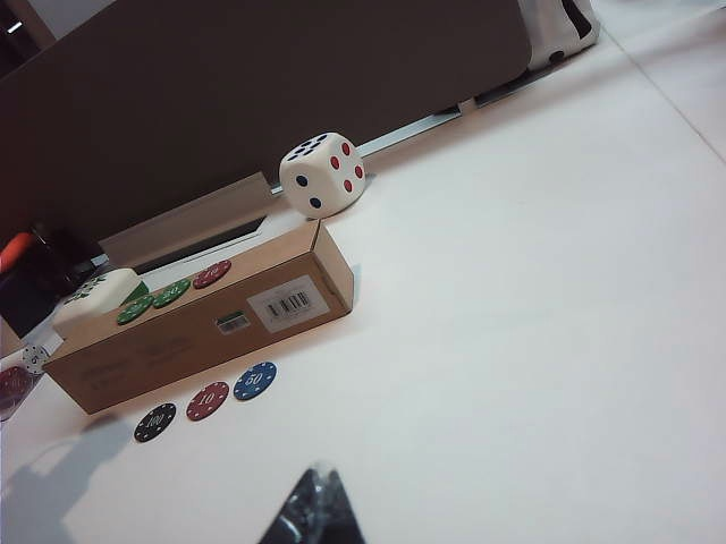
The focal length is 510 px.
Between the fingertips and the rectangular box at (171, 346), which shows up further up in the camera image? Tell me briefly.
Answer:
In the camera image, the rectangular box at (171, 346) appears further up.
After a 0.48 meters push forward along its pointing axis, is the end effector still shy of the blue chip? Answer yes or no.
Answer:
no
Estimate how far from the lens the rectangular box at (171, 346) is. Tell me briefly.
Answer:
I'd estimate 0.461 meters.
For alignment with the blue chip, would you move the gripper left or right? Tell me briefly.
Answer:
For the blue chip, it's left.
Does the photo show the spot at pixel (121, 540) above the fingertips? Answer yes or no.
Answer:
No.
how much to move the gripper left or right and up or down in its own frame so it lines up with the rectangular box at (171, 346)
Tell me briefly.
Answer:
It's 0.173 meters to the left and 0.217 meters down.
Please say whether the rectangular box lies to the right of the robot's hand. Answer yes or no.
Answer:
no
